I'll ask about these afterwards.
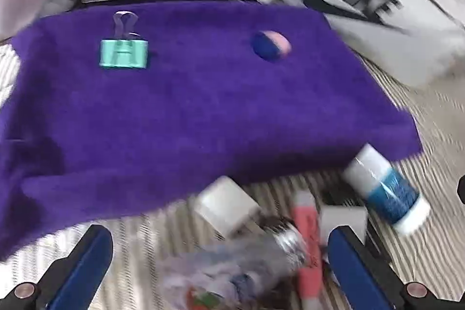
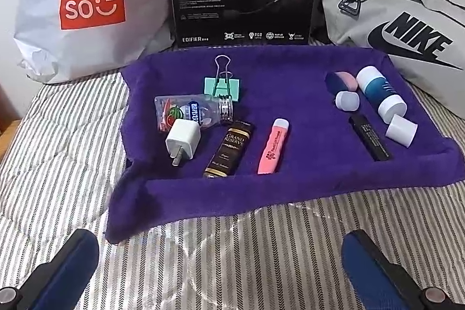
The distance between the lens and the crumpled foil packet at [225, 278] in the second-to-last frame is 13.9 cm.
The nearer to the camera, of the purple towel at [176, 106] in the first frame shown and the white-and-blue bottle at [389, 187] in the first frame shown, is the white-and-blue bottle.
